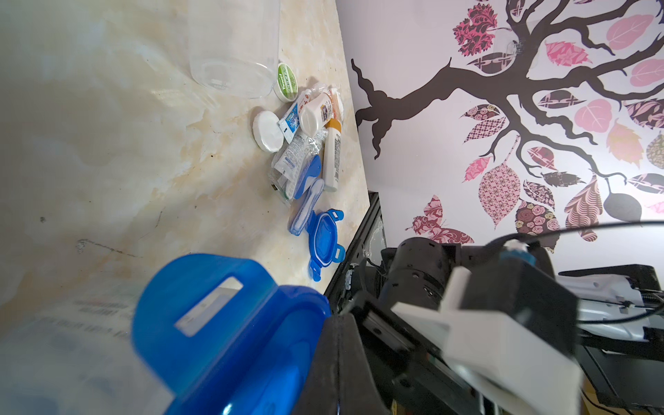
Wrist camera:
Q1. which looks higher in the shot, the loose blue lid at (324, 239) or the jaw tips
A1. the loose blue lid at (324, 239)

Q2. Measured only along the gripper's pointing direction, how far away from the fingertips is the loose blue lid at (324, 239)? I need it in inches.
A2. 10.6 inches

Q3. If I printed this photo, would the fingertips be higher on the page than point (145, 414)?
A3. yes

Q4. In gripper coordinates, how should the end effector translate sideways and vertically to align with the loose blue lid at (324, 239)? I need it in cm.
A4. left 1.7 centimeters / down 15.3 centimeters

